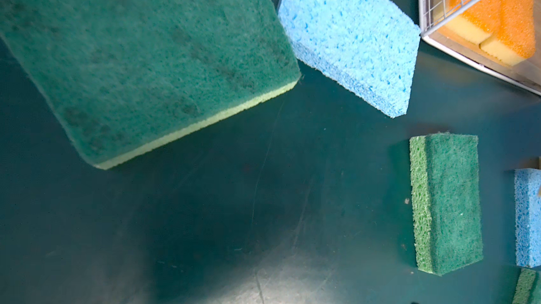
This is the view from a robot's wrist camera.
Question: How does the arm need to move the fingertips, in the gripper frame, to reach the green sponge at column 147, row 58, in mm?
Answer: 69 left, 91 up, 46 forward

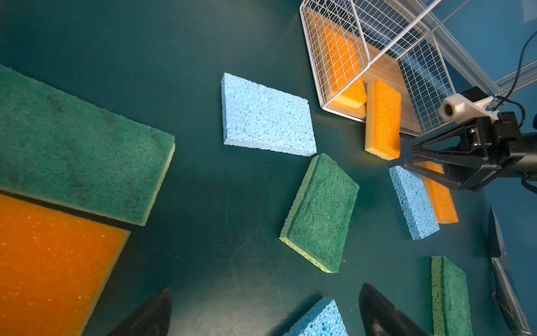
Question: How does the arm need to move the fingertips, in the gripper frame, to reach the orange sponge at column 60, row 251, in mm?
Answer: 120 left, 3 up, 18 forward

